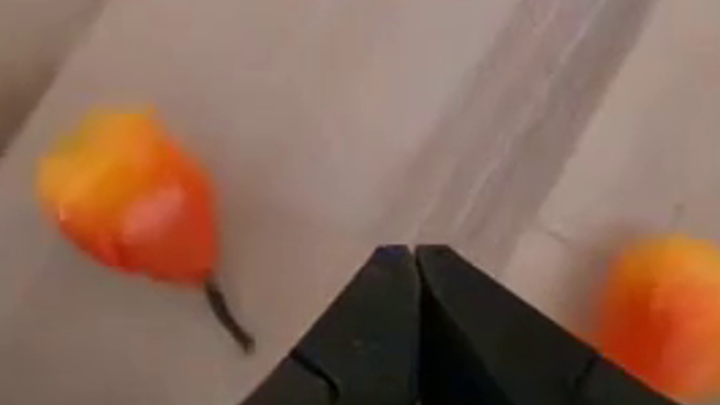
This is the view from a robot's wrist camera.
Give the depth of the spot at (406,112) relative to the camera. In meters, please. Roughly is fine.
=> 0.17 meters
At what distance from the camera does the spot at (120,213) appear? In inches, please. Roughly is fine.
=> 5 inches
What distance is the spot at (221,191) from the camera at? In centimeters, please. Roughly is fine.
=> 16 centimeters
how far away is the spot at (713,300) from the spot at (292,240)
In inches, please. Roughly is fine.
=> 3 inches
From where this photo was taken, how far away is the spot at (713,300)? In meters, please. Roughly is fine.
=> 0.15 meters
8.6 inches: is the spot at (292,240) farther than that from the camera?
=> no
